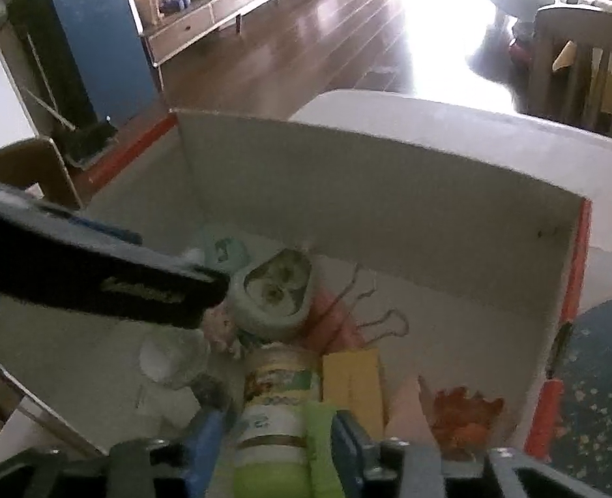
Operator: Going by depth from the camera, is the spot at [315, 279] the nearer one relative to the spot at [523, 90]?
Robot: Yes
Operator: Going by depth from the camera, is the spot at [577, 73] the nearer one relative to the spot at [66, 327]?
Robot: No
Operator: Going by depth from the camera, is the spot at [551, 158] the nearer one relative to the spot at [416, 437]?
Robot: No
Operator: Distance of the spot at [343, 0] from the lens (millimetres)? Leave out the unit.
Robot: 3282
